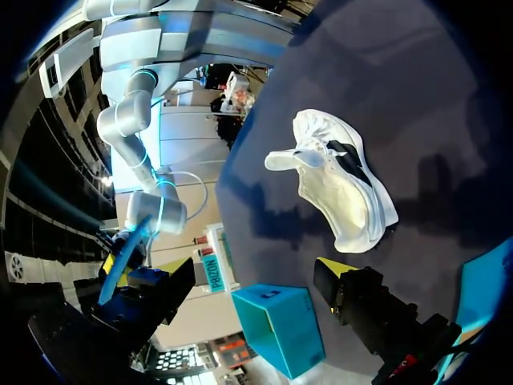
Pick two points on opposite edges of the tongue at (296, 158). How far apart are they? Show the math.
True span ≈ 8.1 cm
Opposite edges: (264, 161), (322, 157)
Span in the image = √((322 − 264)² + (161 − 157)²) = 58 px
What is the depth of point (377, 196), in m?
0.206
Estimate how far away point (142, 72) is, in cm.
40.5
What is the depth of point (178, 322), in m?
1.786
